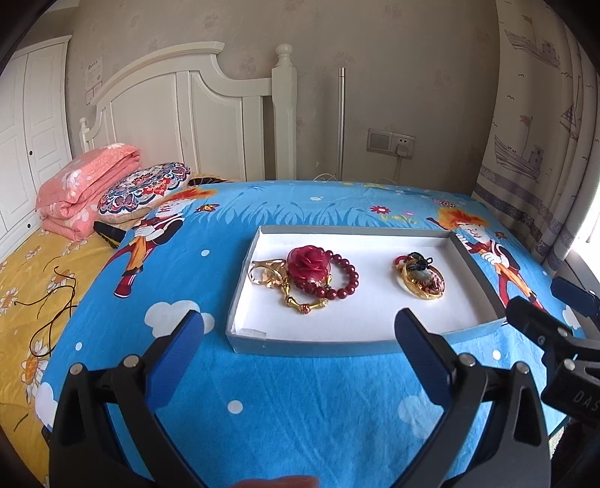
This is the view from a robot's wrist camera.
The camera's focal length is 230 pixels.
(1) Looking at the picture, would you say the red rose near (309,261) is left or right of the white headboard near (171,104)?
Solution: right
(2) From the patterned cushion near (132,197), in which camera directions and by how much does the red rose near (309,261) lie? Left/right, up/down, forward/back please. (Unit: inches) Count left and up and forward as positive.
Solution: (-20.5, -6.6, -12.4)
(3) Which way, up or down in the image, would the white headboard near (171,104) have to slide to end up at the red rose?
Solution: down
